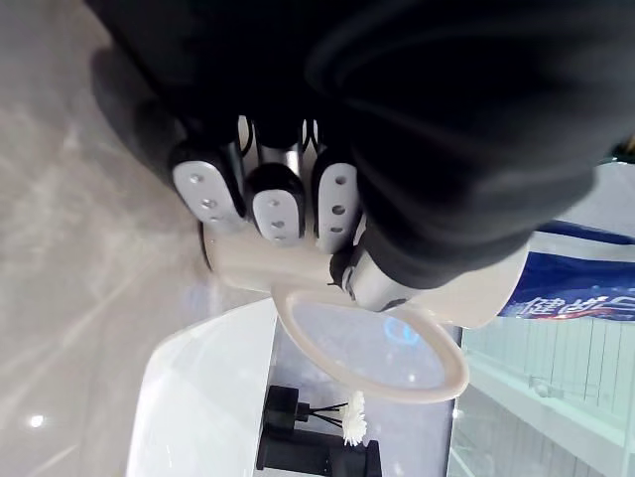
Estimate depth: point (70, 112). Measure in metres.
0.072 m.
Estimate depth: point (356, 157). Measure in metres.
0.074 m.
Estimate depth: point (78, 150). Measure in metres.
0.076 m.
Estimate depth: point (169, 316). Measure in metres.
0.133 m.
